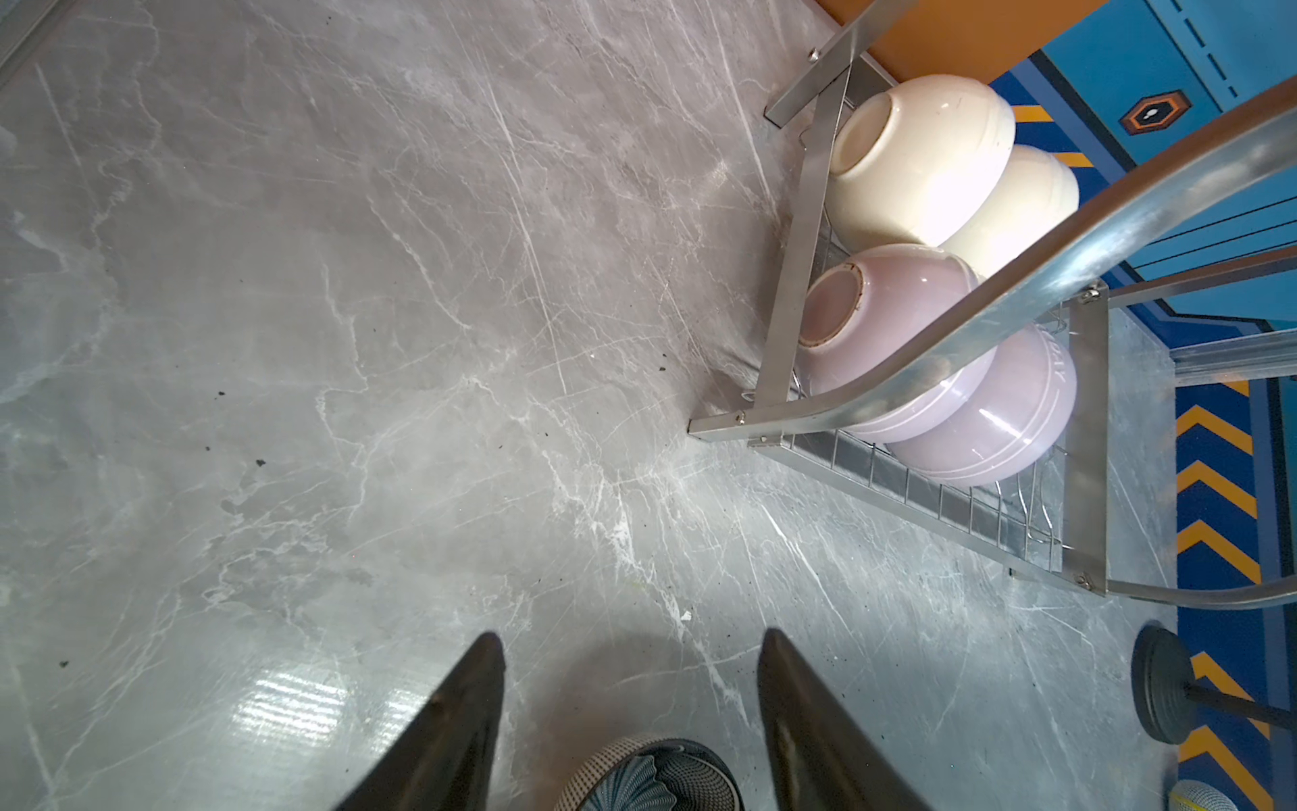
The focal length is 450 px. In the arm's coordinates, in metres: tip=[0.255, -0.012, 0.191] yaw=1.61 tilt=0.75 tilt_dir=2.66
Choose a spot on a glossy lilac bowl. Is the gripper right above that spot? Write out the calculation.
Glossy lilac bowl: at (1010, 420)
Spot straight below the gripper: (501, 546)
Offset right in the image: about 0.252 m
Offset up in the image: about 0.063 m
Image right, in the arm's axes = (cos(yaw), sin(yaw)) = (cos(1.61), sin(1.61)) = (-0.039, 0.999)
Image up, in the arm's axes = (-sin(yaw), cos(yaw)) = (-0.999, -0.039)
Move = offset right * image right + offset up * image up = 0.252 * (-0.039, 0.999) + 0.063 * (-0.999, -0.039) = (-0.073, 0.249) m
Target = tip + move = (0.255, -0.012) + (-0.073, 0.249) = (0.182, 0.237) m
Distance to move = sqrt((-0.073)^2 + 0.249^2) = 0.259 m
Lined up (within 0.02 m)? 0.259 >= 0.02, so no
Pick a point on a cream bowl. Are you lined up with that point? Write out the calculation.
Cream bowl: at (1033, 198)
Spot straight below the gripper: (501, 546)
Offset right in the image: about 0.288 m
Offset up in the image: about 0.192 m
Image right, in the arm's axes = (cos(yaw), sin(yaw)) = (cos(1.61), sin(1.61)) = (-0.039, 0.999)
Image up, in the arm's axes = (-sin(yaw), cos(yaw)) = (-0.999, -0.039)
Move = offset right * image right + offset up * image up = 0.288 * (-0.039, 0.999) + 0.192 * (-0.999, -0.039) = (-0.203, 0.280) m
Target = tip + move = (0.255, -0.012) + (-0.203, 0.280) = (0.052, 0.268) m
Distance to move = sqrt((-0.203)^2 + 0.280^2) = 0.346 m
Lined up (within 0.02 m)? 0.346 >= 0.02, so no
